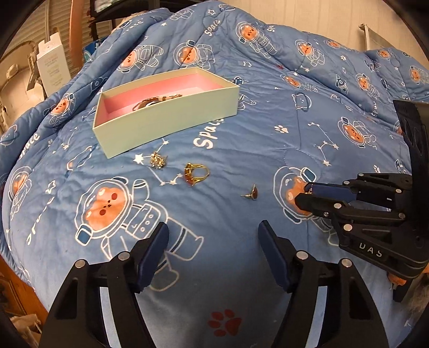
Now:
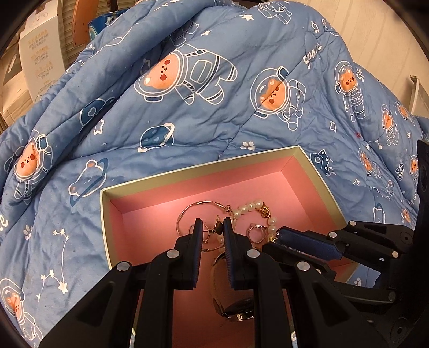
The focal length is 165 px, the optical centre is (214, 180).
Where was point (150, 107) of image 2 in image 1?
[124, 75]
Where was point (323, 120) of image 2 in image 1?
[235, 61]
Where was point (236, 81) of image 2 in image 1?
[164, 54]
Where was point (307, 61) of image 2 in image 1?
[208, 32]
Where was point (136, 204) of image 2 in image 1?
[115, 104]
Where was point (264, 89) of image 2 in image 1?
[181, 54]
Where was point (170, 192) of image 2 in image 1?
[130, 96]
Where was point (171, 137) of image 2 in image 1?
hidden
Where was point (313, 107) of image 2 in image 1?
[224, 56]
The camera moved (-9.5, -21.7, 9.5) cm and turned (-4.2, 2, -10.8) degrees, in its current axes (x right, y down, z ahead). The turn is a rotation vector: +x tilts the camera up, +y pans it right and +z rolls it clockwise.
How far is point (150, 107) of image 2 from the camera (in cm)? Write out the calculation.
Match in image 1: (124, 75)
Lens distortion: too large to triangulate
Depth by eye ≈ 16.1 cm
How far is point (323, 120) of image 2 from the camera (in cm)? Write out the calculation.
Match in image 1: (235, 61)
Lens distortion: too large to triangulate
Depth by eye ≈ 23.9 cm
